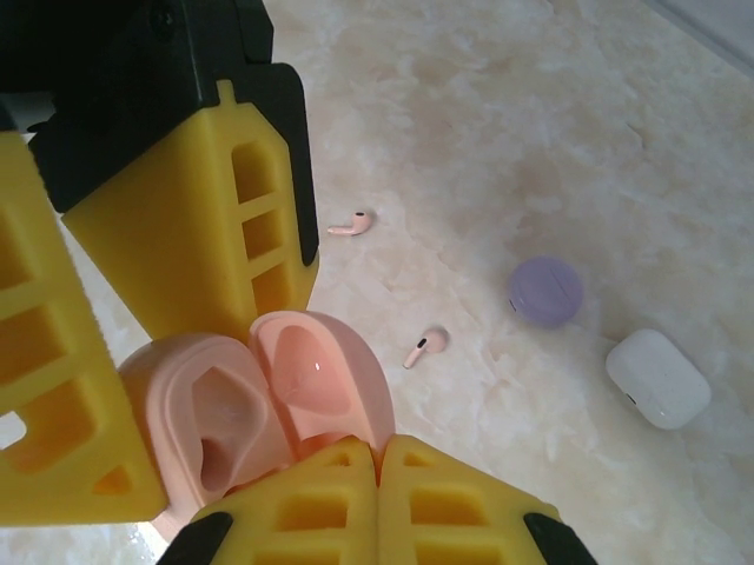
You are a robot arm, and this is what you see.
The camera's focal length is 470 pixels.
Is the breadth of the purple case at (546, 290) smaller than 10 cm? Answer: yes
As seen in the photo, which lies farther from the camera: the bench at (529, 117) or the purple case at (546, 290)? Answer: bench
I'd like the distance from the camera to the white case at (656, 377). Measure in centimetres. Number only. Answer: 28.5
